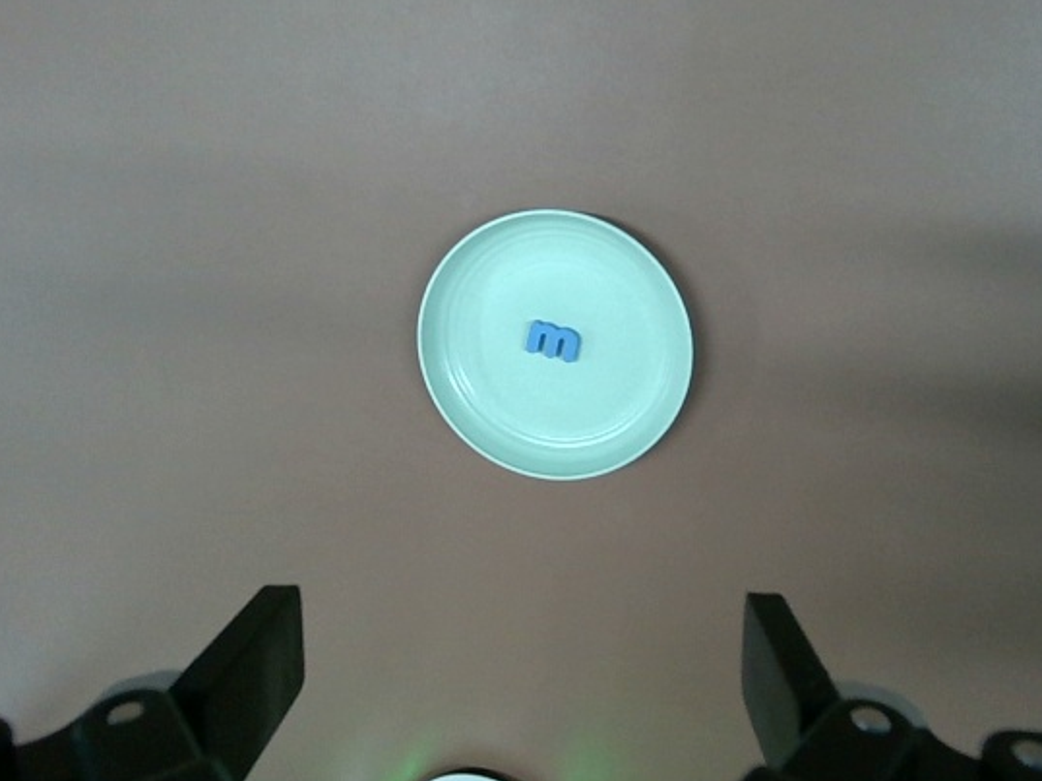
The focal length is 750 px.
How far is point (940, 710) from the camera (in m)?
0.584
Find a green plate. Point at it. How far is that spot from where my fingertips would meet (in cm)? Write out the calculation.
Where the fingertips would meet: pixel (524, 629), depth ≈ 16.4 cm
Green plate: pixel (554, 326), depth ≈ 54.8 cm
Forward = object depth − fingertip depth = 54.8 − 16.4 = 38.4 cm
Right of the fingertips ≈ -0.2 cm
Down from the fingertips ≈ -7.6 cm
Total distance = √(forward² + right² + down²) = √(38.4² + (-0.2)² + (-7.6)²) = 39.1 cm
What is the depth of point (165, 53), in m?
0.553
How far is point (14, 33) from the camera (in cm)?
57.1
